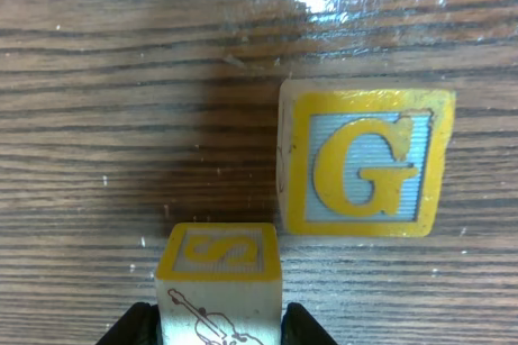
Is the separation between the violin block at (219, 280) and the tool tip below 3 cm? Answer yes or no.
yes
